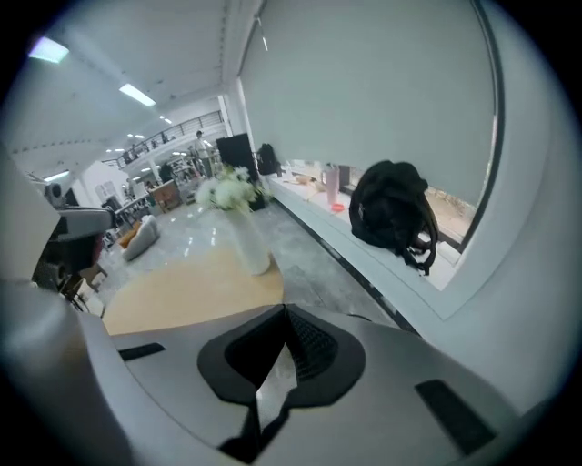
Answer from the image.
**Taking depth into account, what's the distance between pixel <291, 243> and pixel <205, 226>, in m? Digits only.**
1.41

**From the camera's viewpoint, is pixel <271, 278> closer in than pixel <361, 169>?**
Yes.

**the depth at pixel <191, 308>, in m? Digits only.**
0.36

